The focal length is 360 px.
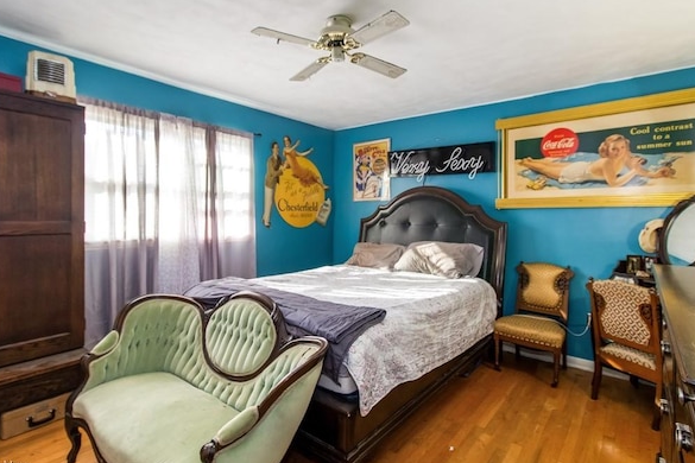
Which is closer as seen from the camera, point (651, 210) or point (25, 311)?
point (25, 311)

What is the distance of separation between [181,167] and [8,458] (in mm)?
2274

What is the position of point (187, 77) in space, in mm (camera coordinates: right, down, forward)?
(-1414, -1357, 3163)

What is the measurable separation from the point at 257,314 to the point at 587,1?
97.4 inches

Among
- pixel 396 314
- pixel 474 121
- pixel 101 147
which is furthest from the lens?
pixel 474 121

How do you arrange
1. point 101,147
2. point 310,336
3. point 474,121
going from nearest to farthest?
1. point 310,336
2. point 101,147
3. point 474,121

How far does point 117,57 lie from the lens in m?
2.76

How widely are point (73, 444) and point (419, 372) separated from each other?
1.94m

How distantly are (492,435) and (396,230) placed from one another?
2.40 meters

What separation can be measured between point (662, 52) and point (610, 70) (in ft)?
1.17

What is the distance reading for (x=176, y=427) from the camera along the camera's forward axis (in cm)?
152

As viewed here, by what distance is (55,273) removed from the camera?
2.37 m

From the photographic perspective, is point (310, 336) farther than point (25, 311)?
No

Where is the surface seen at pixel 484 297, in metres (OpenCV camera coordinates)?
(1.20, 0.58, 3.18)

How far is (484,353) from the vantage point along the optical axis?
3.36 metres

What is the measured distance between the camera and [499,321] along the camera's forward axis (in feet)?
10.7

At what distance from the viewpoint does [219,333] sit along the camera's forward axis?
2.10m

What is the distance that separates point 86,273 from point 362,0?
109 inches

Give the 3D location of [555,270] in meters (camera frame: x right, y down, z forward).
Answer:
(1.90, 0.35, 3.31)

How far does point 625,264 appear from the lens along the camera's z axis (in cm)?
301

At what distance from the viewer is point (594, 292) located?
8.62 ft

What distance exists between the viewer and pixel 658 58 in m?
2.67

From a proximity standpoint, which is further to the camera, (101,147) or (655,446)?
(101,147)
